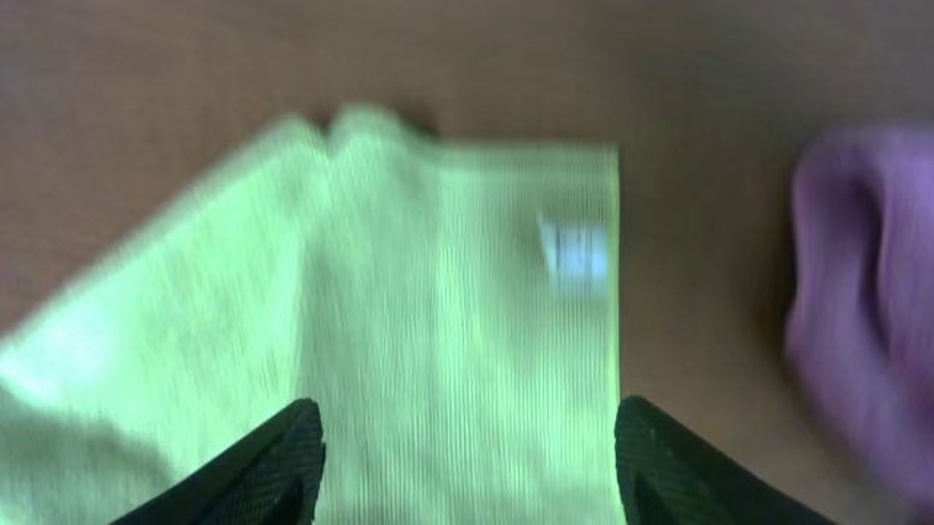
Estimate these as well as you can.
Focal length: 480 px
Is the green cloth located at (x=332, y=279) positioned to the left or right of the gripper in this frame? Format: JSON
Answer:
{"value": "left"}
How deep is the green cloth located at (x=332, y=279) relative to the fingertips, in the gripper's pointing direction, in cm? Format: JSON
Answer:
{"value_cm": 11.1}
